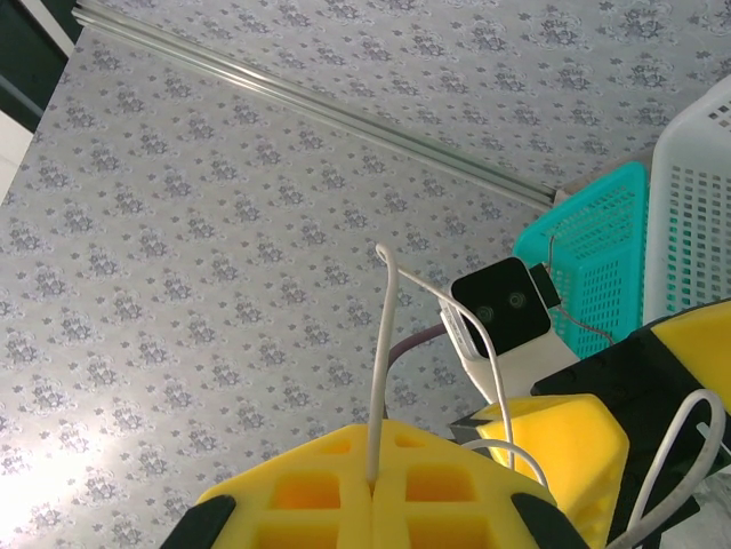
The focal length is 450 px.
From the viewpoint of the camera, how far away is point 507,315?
0.708 feet

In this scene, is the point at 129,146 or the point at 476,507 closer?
the point at 476,507

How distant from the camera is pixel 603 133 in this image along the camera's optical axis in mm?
688

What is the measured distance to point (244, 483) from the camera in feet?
0.22

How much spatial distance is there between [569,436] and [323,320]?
2.359ft

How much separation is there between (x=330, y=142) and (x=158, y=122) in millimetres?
316

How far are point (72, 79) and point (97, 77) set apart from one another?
0.134ft

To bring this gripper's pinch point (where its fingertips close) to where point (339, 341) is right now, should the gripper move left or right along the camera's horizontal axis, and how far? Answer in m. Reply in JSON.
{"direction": "left", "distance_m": 0.052}

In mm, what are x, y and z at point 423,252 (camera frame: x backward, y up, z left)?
(-878, 45, -110)

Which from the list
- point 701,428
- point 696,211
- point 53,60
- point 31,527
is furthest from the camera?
point 53,60

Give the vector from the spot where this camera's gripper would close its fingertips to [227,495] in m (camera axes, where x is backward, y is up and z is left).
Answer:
(0.029, 0.004, 0.021)

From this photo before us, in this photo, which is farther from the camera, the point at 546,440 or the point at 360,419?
the point at 360,419

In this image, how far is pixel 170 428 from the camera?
2.494ft

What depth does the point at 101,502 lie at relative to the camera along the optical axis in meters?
0.73

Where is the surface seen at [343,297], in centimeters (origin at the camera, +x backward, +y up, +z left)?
(-83.8, -4.3, 4.5)

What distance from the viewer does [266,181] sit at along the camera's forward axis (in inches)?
32.84

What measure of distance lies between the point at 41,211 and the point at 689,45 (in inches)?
37.92

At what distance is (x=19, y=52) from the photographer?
2.32 meters

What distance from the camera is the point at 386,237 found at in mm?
867

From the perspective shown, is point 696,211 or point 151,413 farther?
point 151,413

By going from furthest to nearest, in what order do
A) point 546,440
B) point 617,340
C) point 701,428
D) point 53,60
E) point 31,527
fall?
point 53,60 > point 31,527 > point 617,340 > point 701,428 > point 546,440

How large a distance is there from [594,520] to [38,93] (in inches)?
120.10

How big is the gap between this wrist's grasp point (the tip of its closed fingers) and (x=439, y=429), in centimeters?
80.8

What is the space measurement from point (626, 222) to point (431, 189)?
1.284 feet

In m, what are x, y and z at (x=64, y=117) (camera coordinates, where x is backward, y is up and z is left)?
(-0.775, 0.277, 0.531)

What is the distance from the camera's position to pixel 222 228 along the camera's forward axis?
2.657ft

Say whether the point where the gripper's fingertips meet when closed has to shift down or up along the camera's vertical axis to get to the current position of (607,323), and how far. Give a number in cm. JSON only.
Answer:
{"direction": "down", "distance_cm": 3.1}
